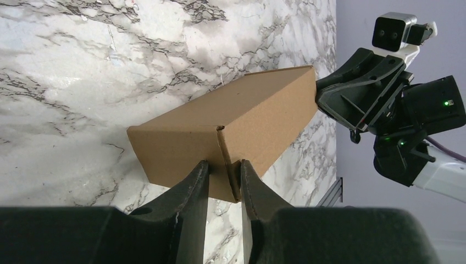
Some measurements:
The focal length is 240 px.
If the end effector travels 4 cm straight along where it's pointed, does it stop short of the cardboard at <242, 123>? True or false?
false
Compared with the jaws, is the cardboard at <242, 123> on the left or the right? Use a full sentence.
In this image, the cardboard at <242, 123> sits on the gripper's right.
